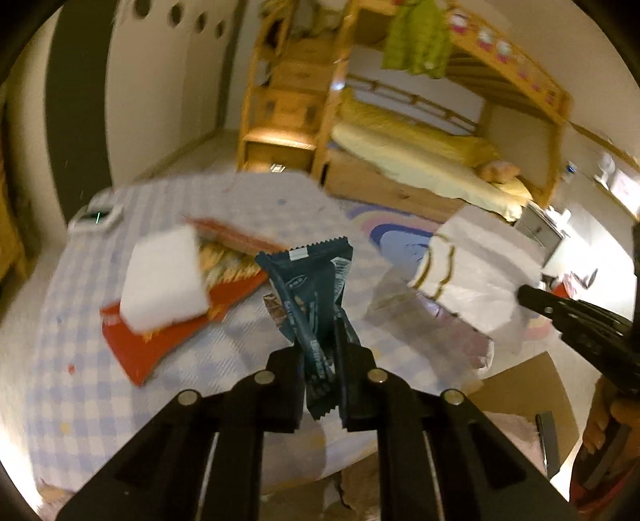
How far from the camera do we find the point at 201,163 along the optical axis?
154.1 cm

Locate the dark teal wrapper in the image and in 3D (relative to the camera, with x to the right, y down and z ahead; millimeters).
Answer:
(312,289), at (-3, 13, 111)

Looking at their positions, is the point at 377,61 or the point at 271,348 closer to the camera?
the point at 271,348

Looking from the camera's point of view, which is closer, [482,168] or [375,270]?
[375,270]

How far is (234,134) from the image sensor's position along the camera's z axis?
222.7 cm

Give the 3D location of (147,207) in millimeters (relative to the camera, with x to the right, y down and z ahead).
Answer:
(-266, -84, 307)

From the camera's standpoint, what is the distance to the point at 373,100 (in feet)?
7.257

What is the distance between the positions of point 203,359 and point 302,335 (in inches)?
4.67

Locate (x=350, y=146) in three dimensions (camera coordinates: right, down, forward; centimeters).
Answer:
(16.5, -61.5, 122.6)

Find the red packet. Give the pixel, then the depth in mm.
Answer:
[159,344], 152 mm

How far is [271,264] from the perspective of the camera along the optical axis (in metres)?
0.104

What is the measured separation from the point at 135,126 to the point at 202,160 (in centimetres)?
66.9

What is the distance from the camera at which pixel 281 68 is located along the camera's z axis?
1484 millimetres

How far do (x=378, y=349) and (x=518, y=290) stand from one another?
144 millimetres

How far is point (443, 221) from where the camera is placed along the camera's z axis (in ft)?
4.986

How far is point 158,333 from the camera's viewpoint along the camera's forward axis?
158 millimetres

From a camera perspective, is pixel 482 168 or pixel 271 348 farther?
pixel 482 168

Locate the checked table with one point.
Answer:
[71,385]

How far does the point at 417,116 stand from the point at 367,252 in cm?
275.2

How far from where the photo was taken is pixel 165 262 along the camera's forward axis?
175 mm
